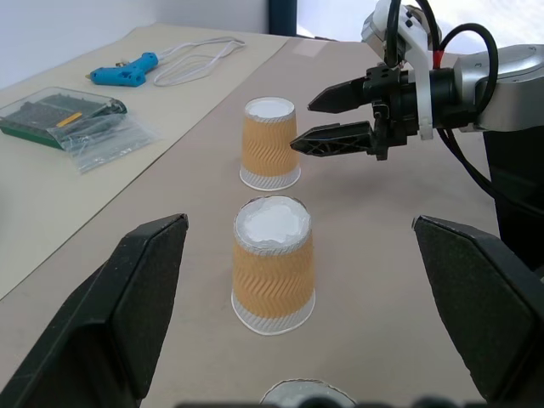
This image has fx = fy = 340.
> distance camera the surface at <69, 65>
About 0.671 m.
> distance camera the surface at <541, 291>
About 0.062 m.
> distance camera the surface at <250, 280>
About 0.219 m.
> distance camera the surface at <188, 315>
About 0.260 m.
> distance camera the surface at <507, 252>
About 0.071 m.
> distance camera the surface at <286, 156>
About 0.356 m.
